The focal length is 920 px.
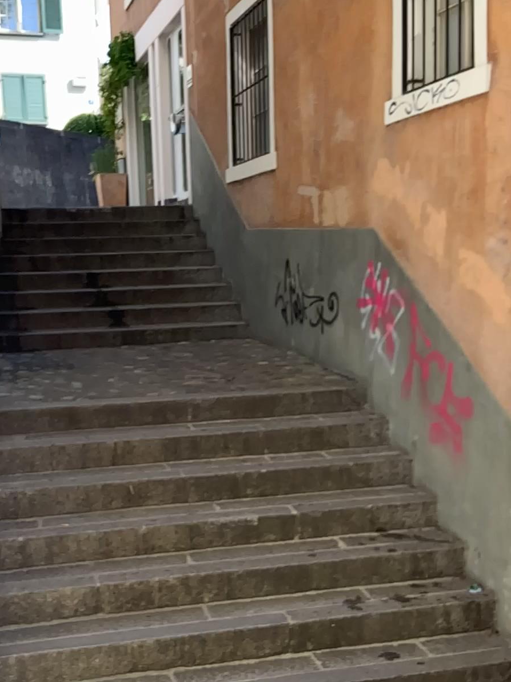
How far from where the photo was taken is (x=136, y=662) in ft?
13.1

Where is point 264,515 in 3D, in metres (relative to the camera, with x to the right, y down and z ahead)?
(0.05, 0.94, 4.87)

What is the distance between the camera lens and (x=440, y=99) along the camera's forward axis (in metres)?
4.95

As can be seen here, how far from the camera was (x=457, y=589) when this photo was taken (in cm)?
458

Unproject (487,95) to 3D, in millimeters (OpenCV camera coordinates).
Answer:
(1101, -1164, 4523)

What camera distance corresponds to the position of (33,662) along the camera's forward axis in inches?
155

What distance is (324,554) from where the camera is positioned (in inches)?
184

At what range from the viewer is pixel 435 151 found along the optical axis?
5.01 m

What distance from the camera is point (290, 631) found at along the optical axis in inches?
167

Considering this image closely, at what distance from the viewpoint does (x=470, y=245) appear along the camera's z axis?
467cm

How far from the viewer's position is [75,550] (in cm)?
448

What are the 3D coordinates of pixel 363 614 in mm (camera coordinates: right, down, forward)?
(520, 1320, 4387)
